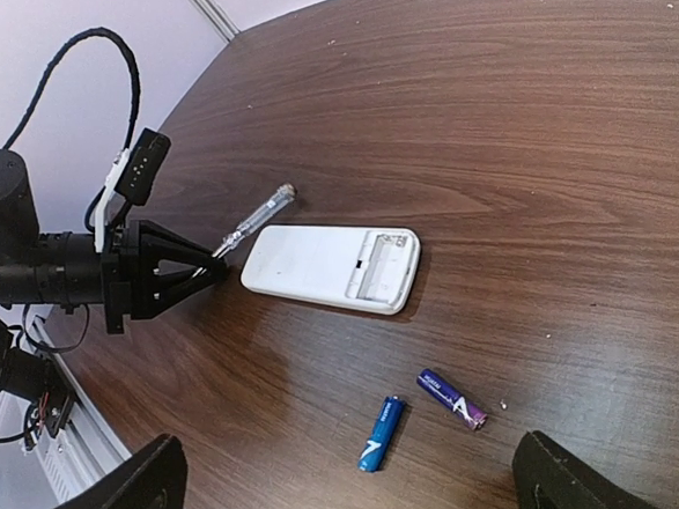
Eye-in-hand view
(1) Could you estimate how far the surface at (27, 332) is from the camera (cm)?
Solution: 54.2
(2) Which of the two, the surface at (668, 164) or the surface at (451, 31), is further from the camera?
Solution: surface at (451, 31)
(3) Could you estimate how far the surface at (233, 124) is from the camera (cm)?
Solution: 48.3
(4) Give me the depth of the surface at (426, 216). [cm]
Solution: 25.7
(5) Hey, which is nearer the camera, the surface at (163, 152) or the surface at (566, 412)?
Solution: surface at (566, 412)
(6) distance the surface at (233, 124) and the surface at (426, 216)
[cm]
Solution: 33.3
